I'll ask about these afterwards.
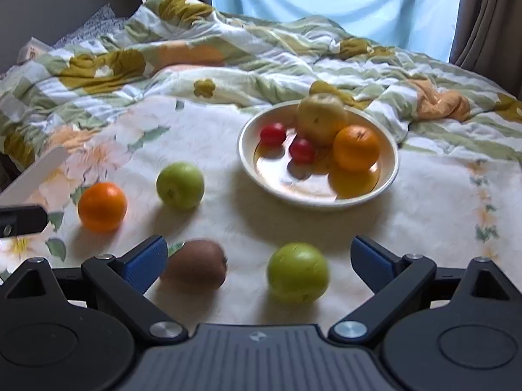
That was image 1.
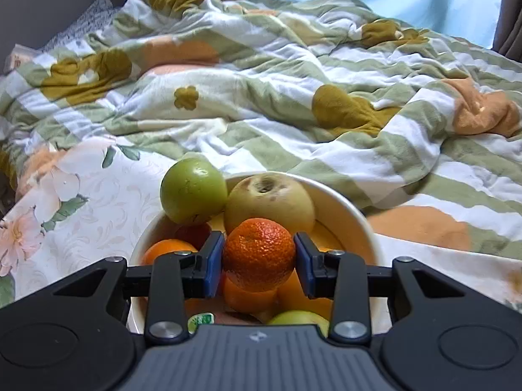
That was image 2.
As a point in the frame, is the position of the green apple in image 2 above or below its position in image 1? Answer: above
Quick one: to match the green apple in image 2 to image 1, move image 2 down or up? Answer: down
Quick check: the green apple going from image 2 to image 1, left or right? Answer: right
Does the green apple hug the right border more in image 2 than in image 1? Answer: no
